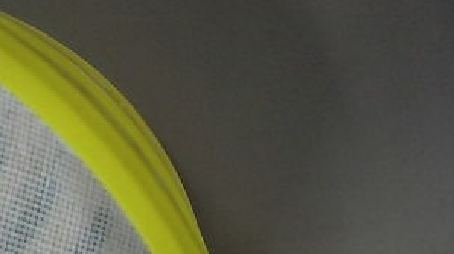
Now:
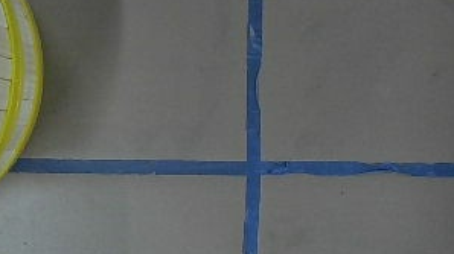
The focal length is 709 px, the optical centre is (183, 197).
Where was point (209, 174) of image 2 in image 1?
out of view
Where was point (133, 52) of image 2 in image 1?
[366, 196]
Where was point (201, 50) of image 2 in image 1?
out of view
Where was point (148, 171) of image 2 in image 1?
out of view
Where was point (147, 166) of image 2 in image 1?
out of view
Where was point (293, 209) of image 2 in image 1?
out of view
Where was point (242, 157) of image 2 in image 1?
out of view
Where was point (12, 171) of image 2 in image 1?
out of view
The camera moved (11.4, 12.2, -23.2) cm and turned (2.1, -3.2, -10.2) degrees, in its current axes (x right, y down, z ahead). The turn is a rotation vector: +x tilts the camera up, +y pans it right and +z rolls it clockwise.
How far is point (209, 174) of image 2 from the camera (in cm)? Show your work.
Same point in image 1: out of view, so can't triangulate
Depth ≈ 49.6 cm
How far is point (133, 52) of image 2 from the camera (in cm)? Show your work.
Same point in image 1: (366, 196)
Lens distortion: small
Without the rotation = (366, 196) rotated by (-2.1, 3.2, 10.2) degrees = (404, 259)
Shift in x = 404 − 133 = 271 px
Pixels from centre = 404 − 183 = 221 px
Depth = (focal length × move right − pixels from centre × move ahead) ÷ shift = (709 × 11.4 − 221 × (-23.2)) ÷ 271 = (8082.6 − (-5127.2)) ÷ 271 = 13209.8 ÷ 271 = 48.7 cm
